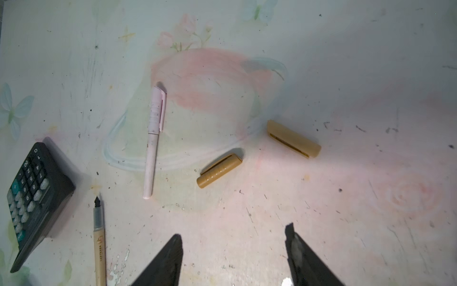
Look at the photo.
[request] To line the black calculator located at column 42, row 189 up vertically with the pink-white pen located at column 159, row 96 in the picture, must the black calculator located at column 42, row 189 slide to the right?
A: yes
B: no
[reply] A
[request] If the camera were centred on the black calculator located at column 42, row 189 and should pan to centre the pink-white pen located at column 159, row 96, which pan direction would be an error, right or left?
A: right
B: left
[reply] B
